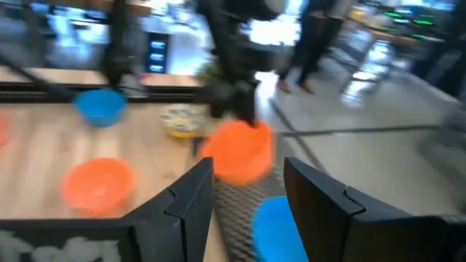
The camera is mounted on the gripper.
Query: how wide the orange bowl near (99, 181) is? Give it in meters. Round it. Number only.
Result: 0.12
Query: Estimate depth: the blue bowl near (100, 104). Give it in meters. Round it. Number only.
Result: 0.66
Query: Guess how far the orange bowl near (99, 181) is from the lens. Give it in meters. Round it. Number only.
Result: 0.49
